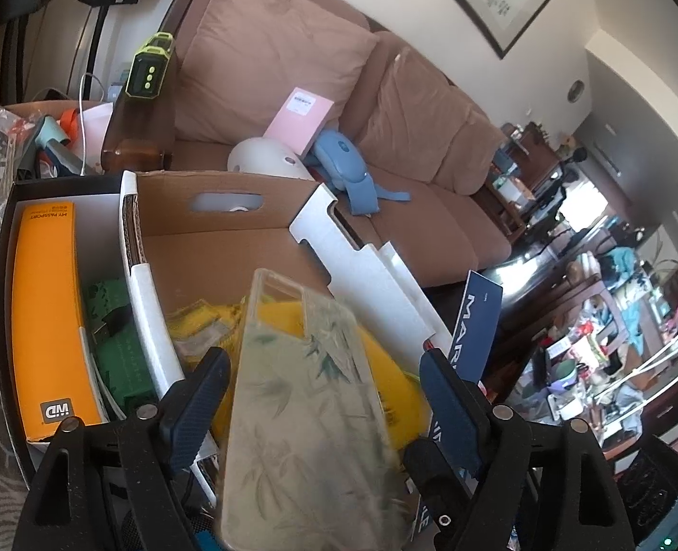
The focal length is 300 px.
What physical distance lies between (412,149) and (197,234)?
1106 millimetres

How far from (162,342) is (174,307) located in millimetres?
83

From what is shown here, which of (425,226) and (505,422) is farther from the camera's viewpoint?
(425,226)

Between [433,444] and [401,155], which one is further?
[401,155]

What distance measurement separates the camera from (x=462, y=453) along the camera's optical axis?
0.229 feet

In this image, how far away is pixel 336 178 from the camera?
0.725 meters

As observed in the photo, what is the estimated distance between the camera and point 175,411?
6.8 centimetres

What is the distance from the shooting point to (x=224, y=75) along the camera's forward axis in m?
0.542

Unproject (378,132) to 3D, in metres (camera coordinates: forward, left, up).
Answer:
(0.996, -0.152, 0.526)

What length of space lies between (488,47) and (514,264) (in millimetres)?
2610

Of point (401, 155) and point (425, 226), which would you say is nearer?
point (425, 226)

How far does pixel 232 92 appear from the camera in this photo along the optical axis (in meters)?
0.573

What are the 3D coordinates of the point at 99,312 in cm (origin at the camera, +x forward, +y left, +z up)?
(16.1, 17.2, -2.7)

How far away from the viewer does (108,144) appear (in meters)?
0.257

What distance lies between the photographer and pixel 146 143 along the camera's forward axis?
27.7cm

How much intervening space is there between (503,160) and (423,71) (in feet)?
4.770

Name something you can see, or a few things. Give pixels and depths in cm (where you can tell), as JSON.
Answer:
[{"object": "orange WD package", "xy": [49, 310]}, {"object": "pink box", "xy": [298, 119], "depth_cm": 65.5}, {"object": "open cardboard box", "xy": [212, 253], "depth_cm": 22.4}, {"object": "black box", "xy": [6, 234]}]

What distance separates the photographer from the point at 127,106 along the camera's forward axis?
0.306m
